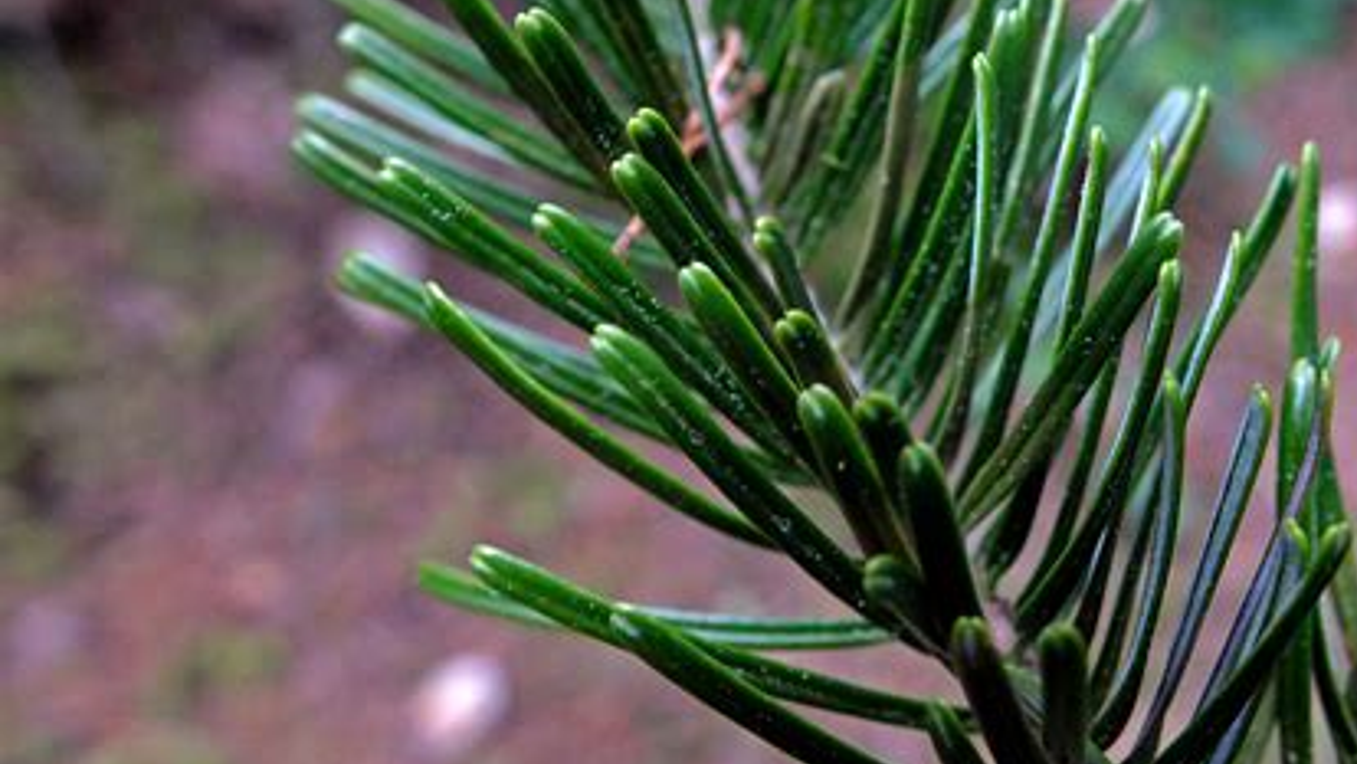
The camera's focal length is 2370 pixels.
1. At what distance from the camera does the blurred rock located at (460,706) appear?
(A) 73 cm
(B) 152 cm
A
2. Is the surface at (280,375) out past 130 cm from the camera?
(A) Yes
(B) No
B
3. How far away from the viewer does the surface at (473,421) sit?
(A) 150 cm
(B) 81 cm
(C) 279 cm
B
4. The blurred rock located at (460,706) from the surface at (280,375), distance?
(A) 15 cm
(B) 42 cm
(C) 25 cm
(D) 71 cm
A
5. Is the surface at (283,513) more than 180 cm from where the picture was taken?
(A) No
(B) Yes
A
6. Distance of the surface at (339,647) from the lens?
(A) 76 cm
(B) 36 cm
A
